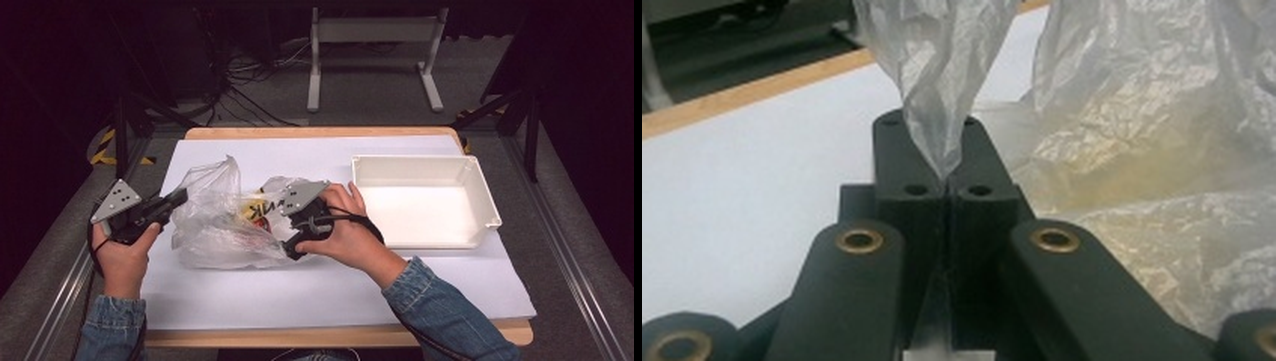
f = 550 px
Operator: What depth does the camera see the spot at pixel (965, 196) at? Roughly is fine.
Robot: 84 millimeters
Operator: Is the spot at pixel (833, 278) farther from the camera than the spot at pixel (937, 126)? (Y/N)
Robot: N
Operator: Estimate the distance between the camera and the spot at pixel (656, 9). Roughly is fine.
Robot: 1542 millimeters
Operator: How far away from the viewer does the spot at pixel (1069, 242) sit? Roughly is fine.
Robot: 79 millimeters
Operator: What depth would a depth sensor at the camera report for the spot at pixel (1130, 39)? Roughly is fine.
Robot: 173 millimeters
Operator: Could you tell me how far apart the spot at pixel (965, 196) and the spot at pixel (1130, 39) really are? Roughly is fine.
Robot: 111 millimeters
Operator: If I'm looking through this camera, how far away is the spot at pixel (762, 49)? Roughly is fine.
Robot: 1865 millimeters
Operator: How much distance lies between the spot at pixel (937, 126) and the spot at pixel (656, 9), point to point? Roughly is fine.
Robot: 1778 millimeters
